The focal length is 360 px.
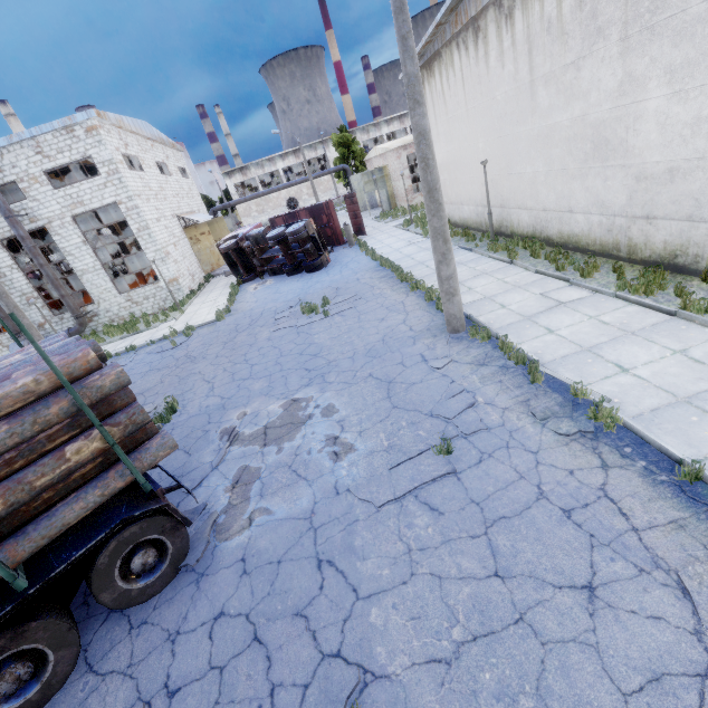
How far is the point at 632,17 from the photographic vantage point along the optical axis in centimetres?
799

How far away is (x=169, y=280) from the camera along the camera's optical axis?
78.7 ft

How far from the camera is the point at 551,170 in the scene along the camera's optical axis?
11.9 meters

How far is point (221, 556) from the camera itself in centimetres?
549

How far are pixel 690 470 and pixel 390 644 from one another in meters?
4.15

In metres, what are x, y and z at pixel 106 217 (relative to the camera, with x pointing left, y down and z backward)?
(25.42, -14.08, -36.72)

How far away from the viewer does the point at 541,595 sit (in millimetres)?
3865

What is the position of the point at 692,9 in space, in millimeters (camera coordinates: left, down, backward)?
(-6534, -6641, -6924)

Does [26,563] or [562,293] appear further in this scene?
[562,293]

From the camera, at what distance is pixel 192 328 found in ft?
56.7

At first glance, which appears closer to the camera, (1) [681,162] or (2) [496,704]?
(2) [496,704]

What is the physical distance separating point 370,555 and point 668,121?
1089 centimetres

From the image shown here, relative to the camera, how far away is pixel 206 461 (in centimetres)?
772

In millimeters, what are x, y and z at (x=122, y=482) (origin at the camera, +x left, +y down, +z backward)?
(2924, 1627, -4499)

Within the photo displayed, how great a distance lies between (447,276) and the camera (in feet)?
28.9

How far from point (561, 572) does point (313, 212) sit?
25.5 metres

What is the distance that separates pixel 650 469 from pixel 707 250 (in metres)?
6.54

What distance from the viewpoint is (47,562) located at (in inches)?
174

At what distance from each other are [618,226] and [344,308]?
28.9 ft

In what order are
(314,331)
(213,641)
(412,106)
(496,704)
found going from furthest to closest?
1. (314,331)
2. (412,106)
3. (213,641)
4. (496,704)

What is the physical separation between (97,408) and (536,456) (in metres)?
6.08

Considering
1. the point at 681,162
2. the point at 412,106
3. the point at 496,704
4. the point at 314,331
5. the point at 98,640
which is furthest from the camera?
the point at 314,331

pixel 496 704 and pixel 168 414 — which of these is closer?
pixel 496 704
